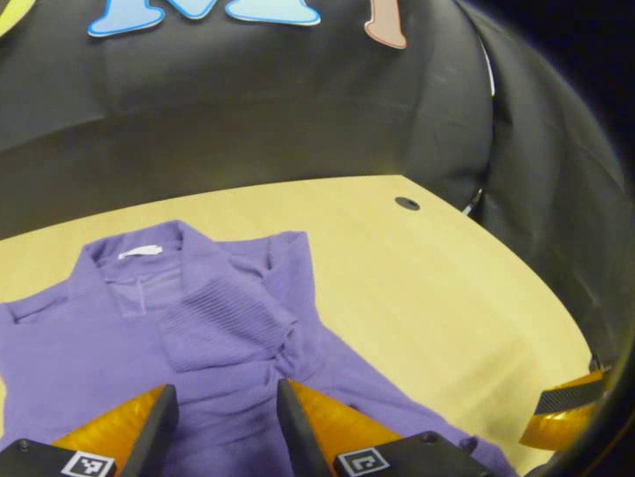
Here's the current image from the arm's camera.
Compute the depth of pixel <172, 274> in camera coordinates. 30.8 cm
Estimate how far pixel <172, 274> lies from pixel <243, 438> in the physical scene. 24.3 cm
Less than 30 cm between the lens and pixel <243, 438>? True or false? true
